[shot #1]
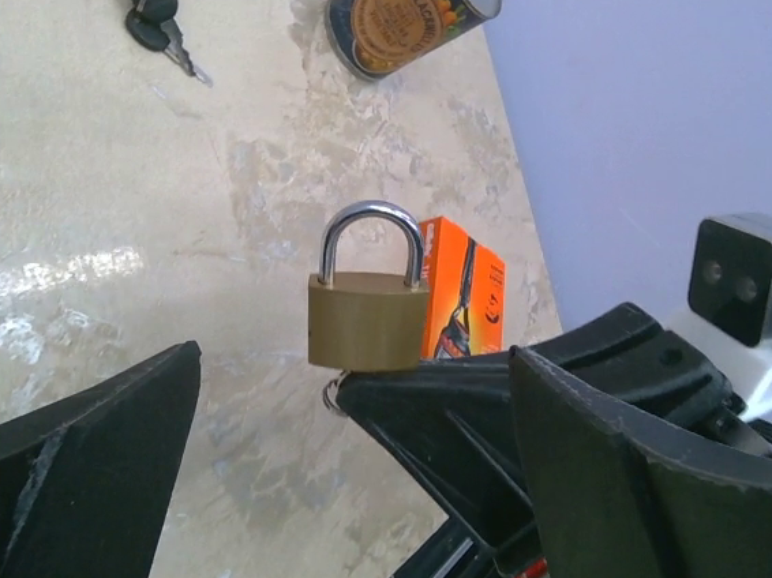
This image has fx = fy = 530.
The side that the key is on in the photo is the left.
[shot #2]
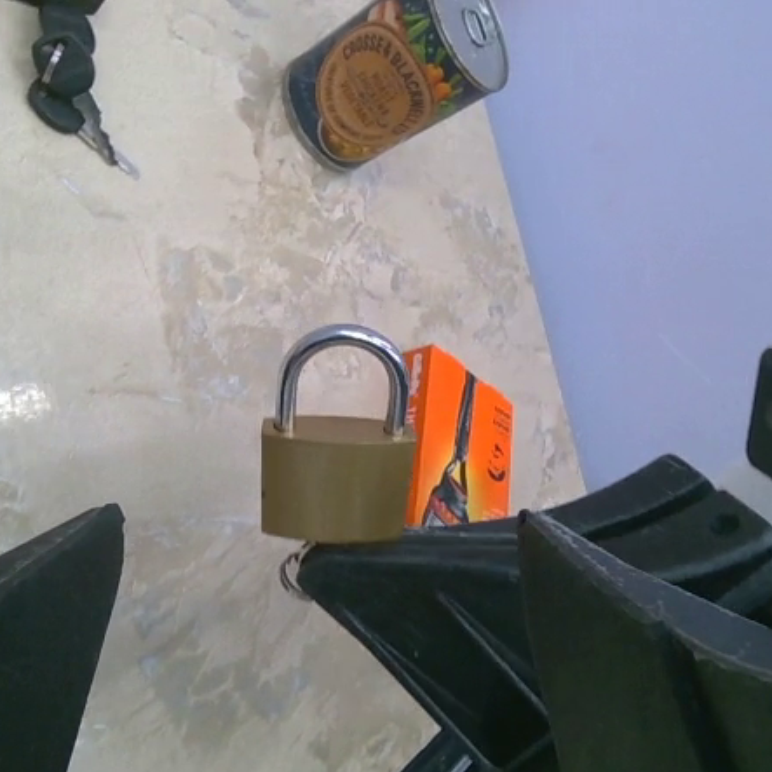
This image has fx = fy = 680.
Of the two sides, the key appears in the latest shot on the left.
